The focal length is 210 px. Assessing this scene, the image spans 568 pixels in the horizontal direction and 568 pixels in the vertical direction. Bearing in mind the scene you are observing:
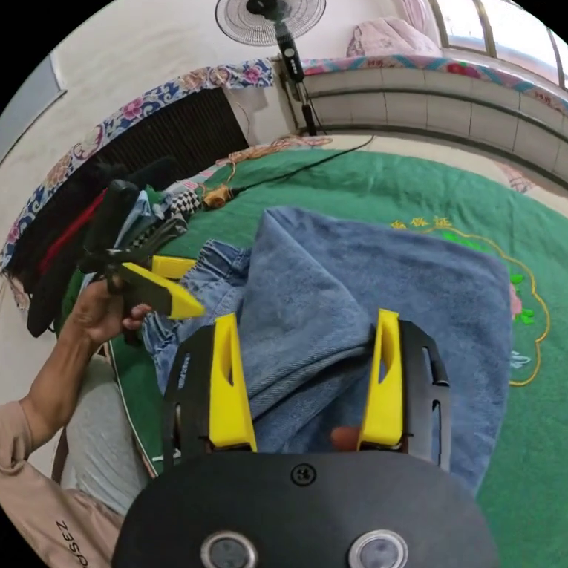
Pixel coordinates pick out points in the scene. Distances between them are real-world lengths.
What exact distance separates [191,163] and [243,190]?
738 mm

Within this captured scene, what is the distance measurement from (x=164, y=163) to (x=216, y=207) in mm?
263

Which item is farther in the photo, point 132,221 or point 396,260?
point 132,221

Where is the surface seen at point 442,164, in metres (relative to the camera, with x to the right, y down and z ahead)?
(0.383, -0.324, 0.389)

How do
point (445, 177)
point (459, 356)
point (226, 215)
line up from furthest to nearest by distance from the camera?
1. point (226, 215)
2. point (445, 177)
3. point (459, 356)

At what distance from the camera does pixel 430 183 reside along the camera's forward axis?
1.156 ft

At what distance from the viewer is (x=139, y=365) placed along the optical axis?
30.2 cm

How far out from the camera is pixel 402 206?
34.1cm

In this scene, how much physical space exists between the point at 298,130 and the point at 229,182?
1082 millimetres

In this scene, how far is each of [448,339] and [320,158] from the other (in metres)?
0.604

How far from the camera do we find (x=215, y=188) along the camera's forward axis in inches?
28.21

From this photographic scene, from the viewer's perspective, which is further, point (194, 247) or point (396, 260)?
point (194, 247)

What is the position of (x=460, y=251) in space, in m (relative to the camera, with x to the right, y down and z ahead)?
(0.222, -0.051, 0.205)

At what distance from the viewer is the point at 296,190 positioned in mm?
502

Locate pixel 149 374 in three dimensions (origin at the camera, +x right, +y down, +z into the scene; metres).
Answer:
(-0.225, 0.137, 0.282)

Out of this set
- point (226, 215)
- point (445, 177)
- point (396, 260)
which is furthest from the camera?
point (226, 215)

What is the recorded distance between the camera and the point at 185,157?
102.2 centimetres

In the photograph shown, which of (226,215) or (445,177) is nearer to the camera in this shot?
(445,177)

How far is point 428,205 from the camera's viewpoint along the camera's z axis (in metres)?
0.318

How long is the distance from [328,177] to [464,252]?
1.263 ft

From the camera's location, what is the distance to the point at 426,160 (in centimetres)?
41.8

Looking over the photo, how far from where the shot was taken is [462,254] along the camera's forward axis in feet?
0.668

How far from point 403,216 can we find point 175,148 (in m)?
1.218
